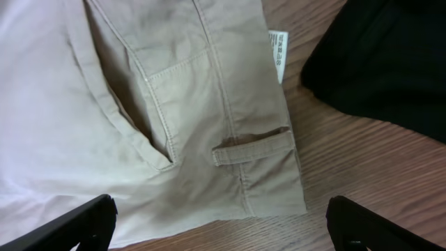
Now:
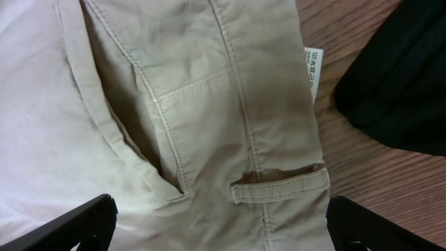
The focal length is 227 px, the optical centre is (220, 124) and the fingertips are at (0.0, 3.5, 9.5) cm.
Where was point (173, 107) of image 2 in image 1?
[162, 85]
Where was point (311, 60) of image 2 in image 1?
[279, 41]
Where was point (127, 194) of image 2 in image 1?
[122, 164]
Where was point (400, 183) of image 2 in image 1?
[362, 150]
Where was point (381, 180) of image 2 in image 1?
[345, 149]
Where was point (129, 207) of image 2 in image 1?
[125, 178]
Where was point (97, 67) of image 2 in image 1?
[96, 48]
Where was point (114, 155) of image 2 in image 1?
[111, 126]
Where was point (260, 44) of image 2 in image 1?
[233, 27]
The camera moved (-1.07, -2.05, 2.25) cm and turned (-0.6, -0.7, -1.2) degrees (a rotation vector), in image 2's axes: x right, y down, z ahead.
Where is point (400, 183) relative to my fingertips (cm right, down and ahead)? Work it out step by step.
Match in image 1: (362, 150)
Lens distortion: small
Corrected for the turn = (362, 150) rotated by (0.6, 0.7, 1.2) degrees = (365, 151)
Shift in x = 365 - 400 = -35 px
Pixels from centre = 365 - 220 = 145 px
Depth = (focal length * move right - pixels from centre * move ahead) / shift = (227 * (-1.07) - 145 * 2.25) / (-35) = (-242.89 - 326.25) / (-35) = -569.14 / (-35) = 16.3 cm
Right of the camera ≈ 13.1 cm
Down from the camera ≈ 4.3 cm
From the fingertips = (right, down, depth) - fingertips = (13.1, 4.3, 16.3) - (0.0, 3.5, 9.5) = (13.1, 0.8, 6.8) cm
Would the fingertips close on that exact spot? no
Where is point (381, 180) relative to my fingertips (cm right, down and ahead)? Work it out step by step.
Match in image 1: (345, 149)
Lens distortion: small
Corrected for the turn = (345, 149) rotated by (0.6, 0.7, 1.2) degrees = (348, 149)
Shift in x = 348 - 381 = -33 px
Pixels from centre = 348 - 220 = 128 px
Depth = (focal length * move right - pixels from centre * move ahead) / shift = (227 * (-1.07) - 128 * 2.25) / (-33) = (-242.89 - 288) / (-33) = -530.89 / (-33) = 16.1 cm
Right of the camera ≈ 11.5 cm
Down from the camera ≈ 4.1 cm
From the fingertips = (right, down, depth) - fingertips = (11.5, 4.1, 16.1) - (0.0, 3.5, 9.5) = (11.5, 0.6, 6.6) cm
Would the fingertips close on that exact spot? no
